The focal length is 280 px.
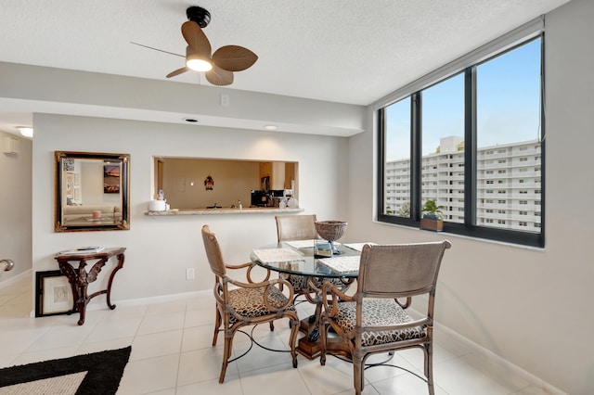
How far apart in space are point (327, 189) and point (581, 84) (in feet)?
8.97

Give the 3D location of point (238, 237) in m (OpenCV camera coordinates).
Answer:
(-0.74, 0.52, 3.63)

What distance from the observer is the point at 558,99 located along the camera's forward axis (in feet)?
5.88

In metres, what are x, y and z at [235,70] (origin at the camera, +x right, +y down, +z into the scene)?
(-0.42, -0.87, 1.95)

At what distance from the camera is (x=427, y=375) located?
169 cm

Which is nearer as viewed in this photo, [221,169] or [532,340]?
[532,340]

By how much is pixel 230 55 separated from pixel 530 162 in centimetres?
220

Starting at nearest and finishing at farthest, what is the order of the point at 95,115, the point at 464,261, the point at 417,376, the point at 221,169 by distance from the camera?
the point at 417,376 < the point at 464,261 < the point at 95,115 < the point at 221,169

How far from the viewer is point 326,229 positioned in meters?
2.25

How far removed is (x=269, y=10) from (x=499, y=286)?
251cm

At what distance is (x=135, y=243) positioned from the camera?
3240 millimetres

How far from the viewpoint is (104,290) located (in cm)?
308

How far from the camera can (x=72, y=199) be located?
3.04 metres

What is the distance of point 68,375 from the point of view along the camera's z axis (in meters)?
1.96

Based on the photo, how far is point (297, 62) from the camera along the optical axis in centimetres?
250

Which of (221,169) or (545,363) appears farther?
(221,169)

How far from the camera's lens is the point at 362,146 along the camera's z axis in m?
3.81

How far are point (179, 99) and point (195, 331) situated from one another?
7.42 ft

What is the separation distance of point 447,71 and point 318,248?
6.40 ft

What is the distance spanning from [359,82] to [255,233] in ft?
7.16

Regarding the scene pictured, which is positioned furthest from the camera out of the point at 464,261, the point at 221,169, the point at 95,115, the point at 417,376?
the point at 221,169

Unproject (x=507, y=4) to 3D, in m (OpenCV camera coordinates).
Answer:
(1.30, -1.20, 1.75)

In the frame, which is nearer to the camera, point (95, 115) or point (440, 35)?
point (440, 35)
